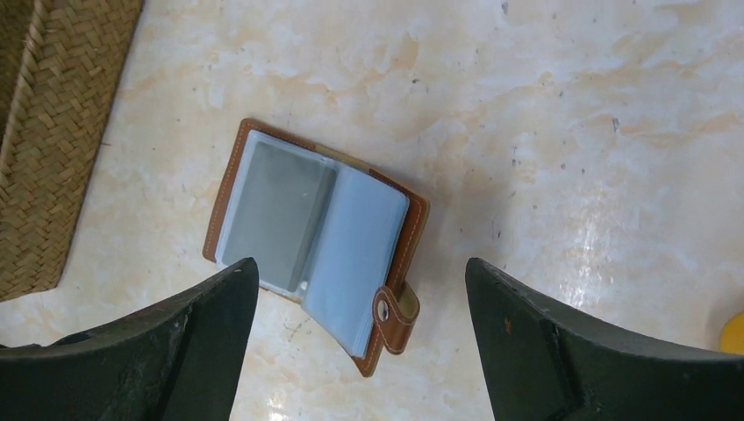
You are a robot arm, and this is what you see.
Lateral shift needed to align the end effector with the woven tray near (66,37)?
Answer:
7.5 inches to the left
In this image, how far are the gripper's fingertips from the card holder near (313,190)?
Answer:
3.8 inches
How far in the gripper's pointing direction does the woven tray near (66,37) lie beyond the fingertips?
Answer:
6.2 inches
